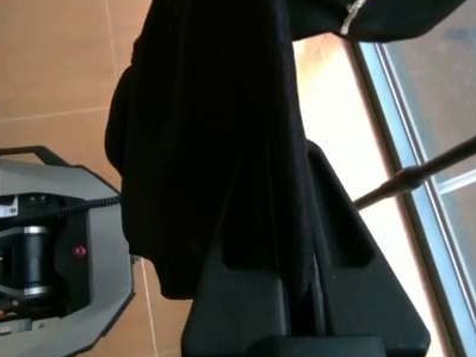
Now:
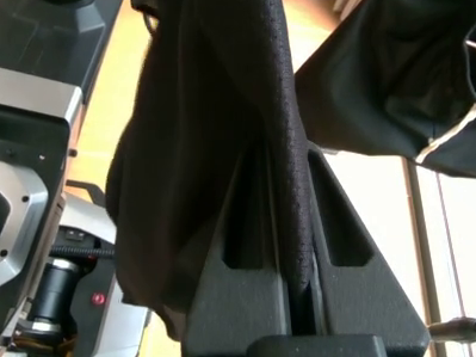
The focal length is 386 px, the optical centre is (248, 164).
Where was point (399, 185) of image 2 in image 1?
[347, 70]
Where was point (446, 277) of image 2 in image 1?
[407, 146]
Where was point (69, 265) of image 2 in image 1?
[41, 229]
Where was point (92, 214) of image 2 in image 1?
[45, 175]
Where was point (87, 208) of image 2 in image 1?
[40, 170]
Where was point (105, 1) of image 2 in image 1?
out of view
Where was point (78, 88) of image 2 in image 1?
out of view
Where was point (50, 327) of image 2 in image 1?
[42, 289]
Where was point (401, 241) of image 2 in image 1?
[359, 124]
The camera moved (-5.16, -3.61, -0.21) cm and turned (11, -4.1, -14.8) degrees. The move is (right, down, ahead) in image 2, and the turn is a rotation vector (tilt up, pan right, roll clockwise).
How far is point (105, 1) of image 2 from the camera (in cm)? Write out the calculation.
Same point in image 1: out of view, so can't triangulate
Depth by eye ≈ 54.1 cm
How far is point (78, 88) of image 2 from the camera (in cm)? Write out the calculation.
Same point in image 1: out of view, so can't triangulate
Depth by eye ≈ 47.7 cm
